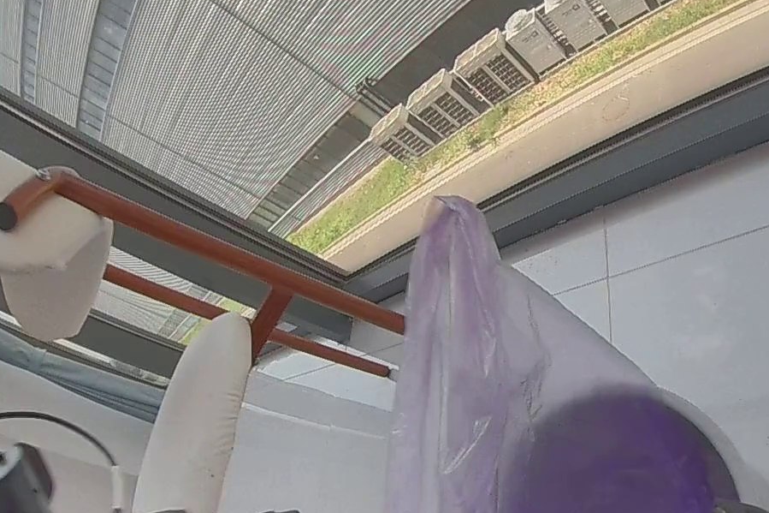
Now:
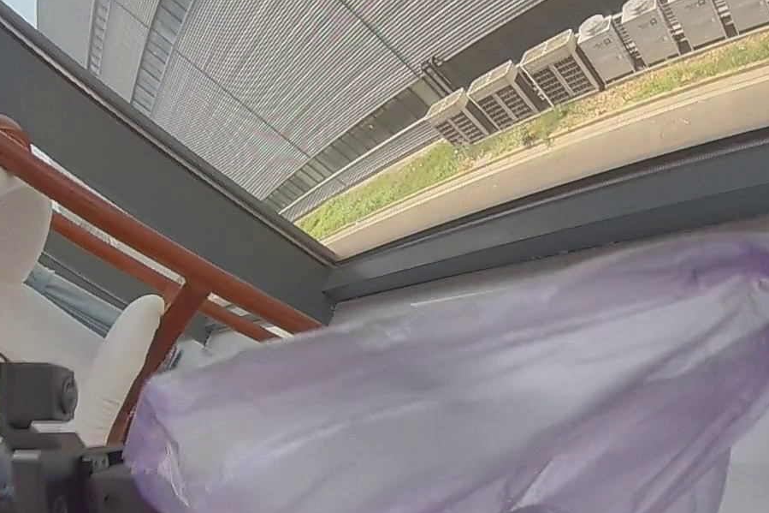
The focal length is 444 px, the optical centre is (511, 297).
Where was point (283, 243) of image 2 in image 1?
[295, 269]
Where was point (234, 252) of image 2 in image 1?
[253, 284]
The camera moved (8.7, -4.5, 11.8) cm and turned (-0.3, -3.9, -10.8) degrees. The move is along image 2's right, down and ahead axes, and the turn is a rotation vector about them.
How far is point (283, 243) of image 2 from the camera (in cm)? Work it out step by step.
Same point in image 1: (295, 269)
Lens distortion: too large to triangulate
Estimated depth ≈ 99.1 cm
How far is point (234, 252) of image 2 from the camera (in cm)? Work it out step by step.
Same point in image 1: (253, 284)
Lens distortion: too large to triangulate
Estimated depth ≈ 91.2 cm
